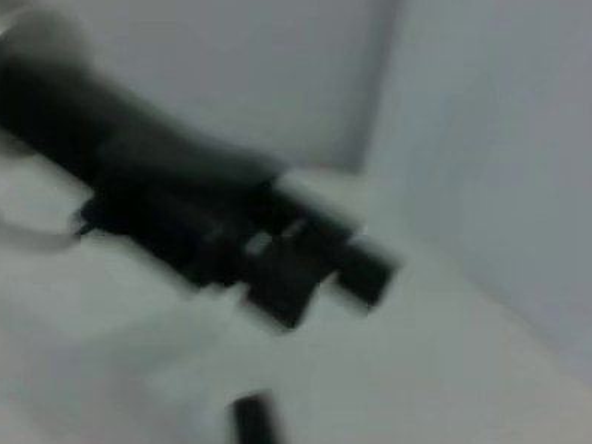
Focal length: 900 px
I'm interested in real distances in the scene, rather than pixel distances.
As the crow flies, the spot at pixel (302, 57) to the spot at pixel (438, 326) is 0.32 metres.
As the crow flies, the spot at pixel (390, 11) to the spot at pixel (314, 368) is 0.41 metres.
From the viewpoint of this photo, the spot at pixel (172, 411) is 0.46 metres away.
